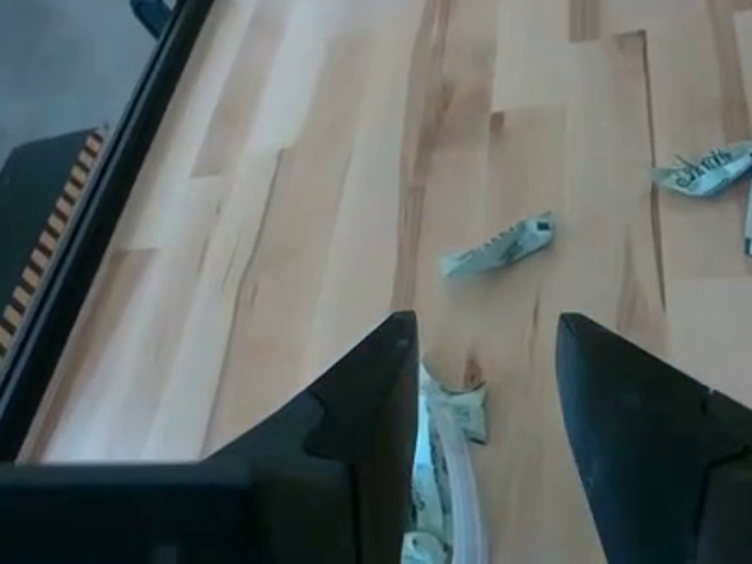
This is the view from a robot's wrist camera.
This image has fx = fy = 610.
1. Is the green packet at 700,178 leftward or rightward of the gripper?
Right.
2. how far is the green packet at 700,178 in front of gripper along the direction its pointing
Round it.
17 centimetres.
